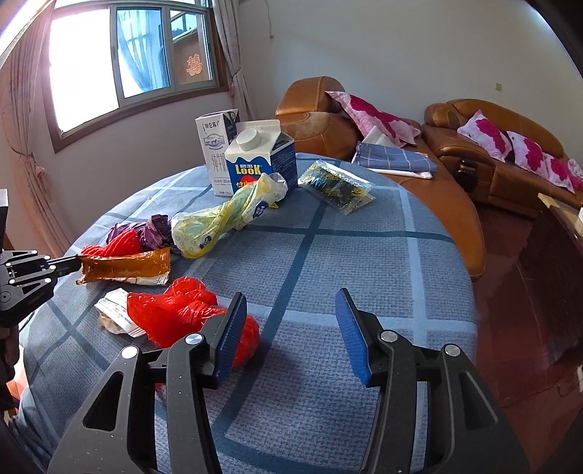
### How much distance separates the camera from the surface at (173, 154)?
1.58 m.

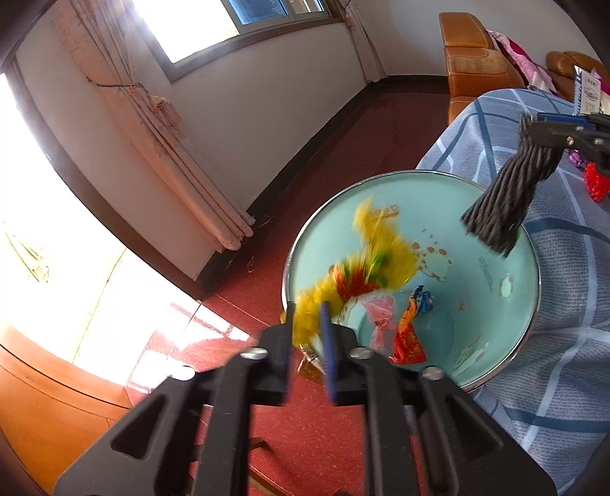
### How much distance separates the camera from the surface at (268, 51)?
0.99 m.

